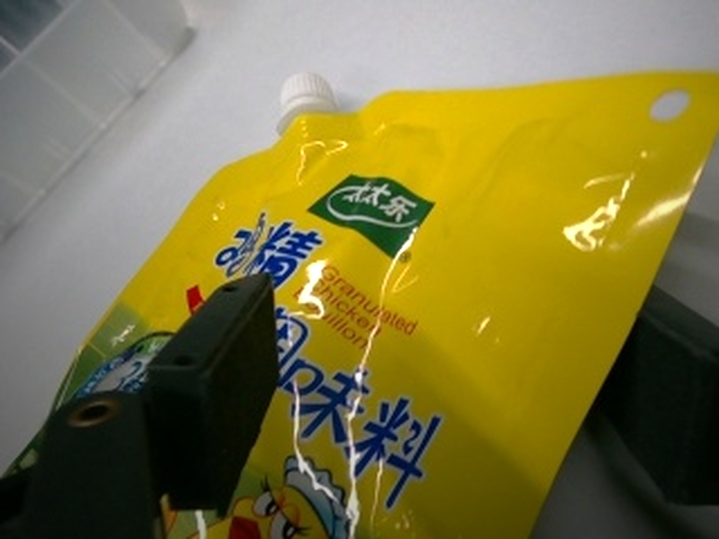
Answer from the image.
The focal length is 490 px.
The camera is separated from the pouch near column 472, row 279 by 11 centimeters.
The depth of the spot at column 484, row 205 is 12 centimeters.
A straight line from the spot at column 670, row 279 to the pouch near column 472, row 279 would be 5 centimeters long.
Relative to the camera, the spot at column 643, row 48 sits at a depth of 14 centimeters.
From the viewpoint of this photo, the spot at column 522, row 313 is 9 centimeters away.
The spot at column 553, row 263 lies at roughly 10 centimeters from the camera.
